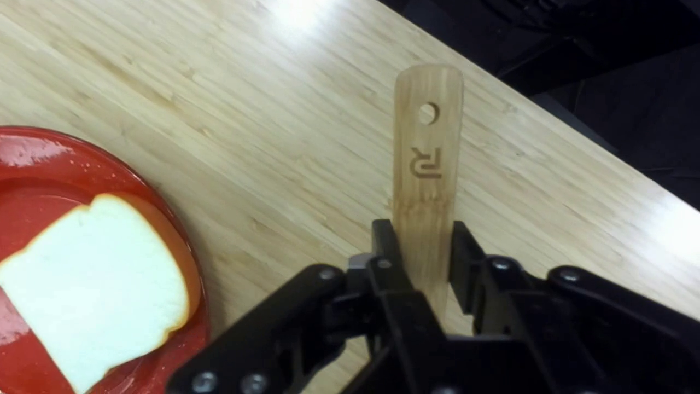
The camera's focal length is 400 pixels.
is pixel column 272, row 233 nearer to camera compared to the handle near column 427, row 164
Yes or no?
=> No.
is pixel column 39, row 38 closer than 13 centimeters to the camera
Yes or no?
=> No.
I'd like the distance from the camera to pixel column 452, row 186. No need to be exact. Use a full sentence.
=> In this image, the depth of pixel column 452, row 186 is roughly 15 centimeters.
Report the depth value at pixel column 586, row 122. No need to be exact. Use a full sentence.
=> From the viewpoint of this photo, pixel column 586, row 122 is 114 centimeters away.
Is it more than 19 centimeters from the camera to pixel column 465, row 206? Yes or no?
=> Yes.
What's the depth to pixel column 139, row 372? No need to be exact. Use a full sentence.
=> Relative to the camera, pixel column 139, row 372 sits at a depth of 29 centimeters.
